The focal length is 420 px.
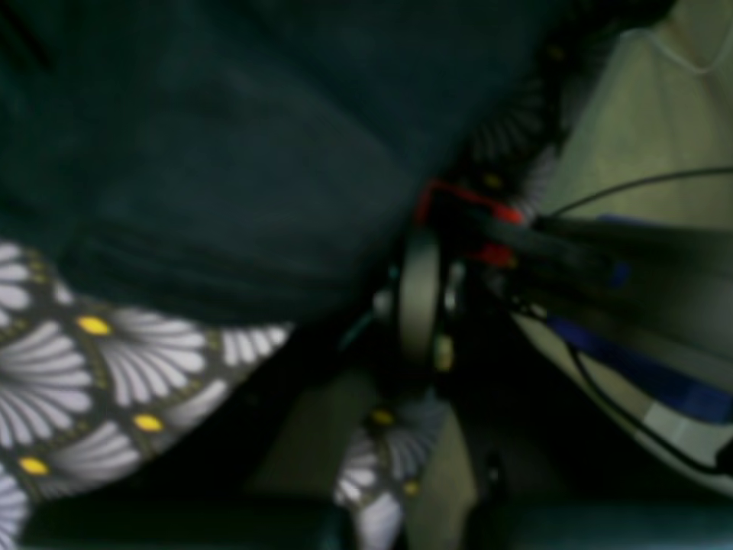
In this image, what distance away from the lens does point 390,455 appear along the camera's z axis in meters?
0.12

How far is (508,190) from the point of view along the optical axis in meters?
0.12

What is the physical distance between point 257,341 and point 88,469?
4.7cm

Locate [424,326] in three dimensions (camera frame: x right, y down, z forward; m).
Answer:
(0.013, 0.011, 0.091)

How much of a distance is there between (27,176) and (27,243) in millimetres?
13

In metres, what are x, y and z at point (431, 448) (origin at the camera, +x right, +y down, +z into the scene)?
(0.019, 0.050, 0.118)

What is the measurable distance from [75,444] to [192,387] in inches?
1.05

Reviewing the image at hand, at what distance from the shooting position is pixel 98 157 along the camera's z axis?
0.08 m

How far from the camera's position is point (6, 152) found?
0.08 meters

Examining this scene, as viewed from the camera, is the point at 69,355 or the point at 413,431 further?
the point at 413,431

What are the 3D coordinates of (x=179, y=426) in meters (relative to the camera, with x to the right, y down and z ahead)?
(-0.043, 0.035, 0.101)

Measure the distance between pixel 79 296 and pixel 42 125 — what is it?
33 mm

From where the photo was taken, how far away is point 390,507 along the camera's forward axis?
117mm

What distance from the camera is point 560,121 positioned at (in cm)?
11.6

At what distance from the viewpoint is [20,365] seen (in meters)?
0.09

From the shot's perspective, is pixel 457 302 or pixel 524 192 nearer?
pixel 457 302

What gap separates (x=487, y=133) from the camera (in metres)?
0.11

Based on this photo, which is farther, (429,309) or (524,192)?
(524,192)

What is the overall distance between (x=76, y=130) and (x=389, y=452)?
102mm

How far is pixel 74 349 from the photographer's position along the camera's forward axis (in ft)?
0.31
